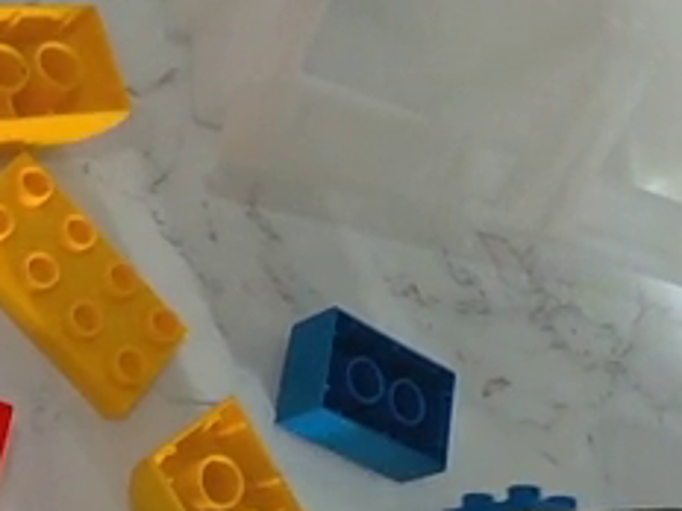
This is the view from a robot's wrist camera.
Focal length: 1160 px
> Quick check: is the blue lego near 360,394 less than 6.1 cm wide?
yep
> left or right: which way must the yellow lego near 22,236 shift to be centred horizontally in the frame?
right
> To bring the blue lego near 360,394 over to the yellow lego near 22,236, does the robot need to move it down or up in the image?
up
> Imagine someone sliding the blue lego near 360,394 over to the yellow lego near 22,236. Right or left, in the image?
left
